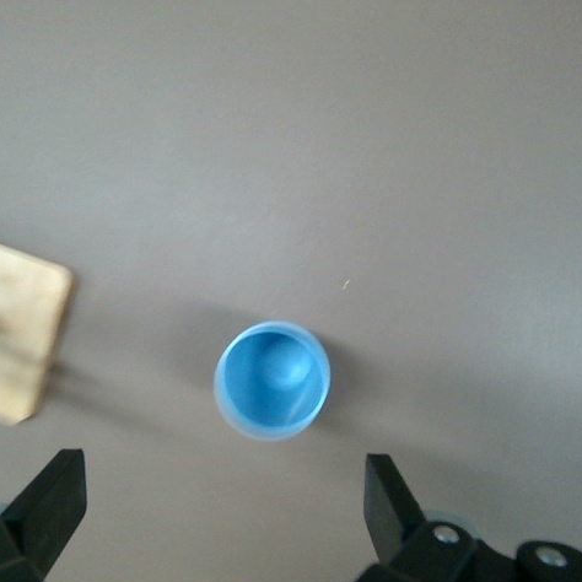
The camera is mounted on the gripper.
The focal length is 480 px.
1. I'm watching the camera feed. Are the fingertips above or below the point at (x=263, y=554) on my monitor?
above
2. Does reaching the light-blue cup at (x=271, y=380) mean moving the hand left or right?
right
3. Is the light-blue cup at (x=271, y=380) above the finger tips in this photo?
yes
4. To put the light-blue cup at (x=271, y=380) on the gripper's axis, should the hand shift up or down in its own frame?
down
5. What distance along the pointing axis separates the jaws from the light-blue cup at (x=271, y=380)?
26.8 cm
